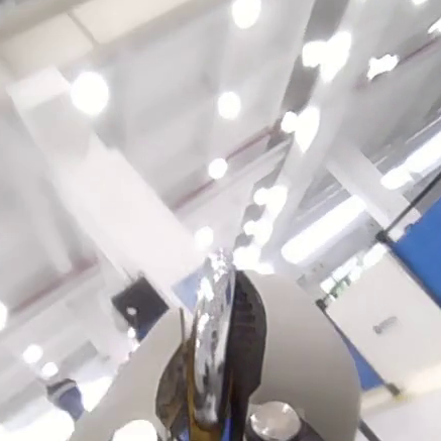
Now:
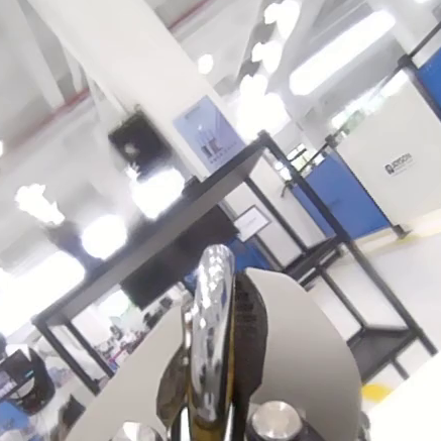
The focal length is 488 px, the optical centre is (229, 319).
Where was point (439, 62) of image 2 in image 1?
[413, 236]
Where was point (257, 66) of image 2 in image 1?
[250, 239]
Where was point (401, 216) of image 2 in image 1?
[393, 374]
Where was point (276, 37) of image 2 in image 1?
[265, 216]
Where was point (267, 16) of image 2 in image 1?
[258, 199]
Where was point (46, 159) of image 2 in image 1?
[51, 319]
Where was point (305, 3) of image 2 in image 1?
[291, 189]
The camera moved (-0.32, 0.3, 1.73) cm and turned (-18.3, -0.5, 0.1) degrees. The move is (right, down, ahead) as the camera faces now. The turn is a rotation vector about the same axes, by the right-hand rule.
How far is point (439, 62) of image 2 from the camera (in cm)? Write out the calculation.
Match in image 1: (413, 236)
Lens distortion: too large to triangulate
Estimated depth ≈ 285.4 cm
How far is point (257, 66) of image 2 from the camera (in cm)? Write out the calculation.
Match in image 1: (250, 239)
Lens distortion: too large to triangulate
Estimated depth ≈ 514.1 cm
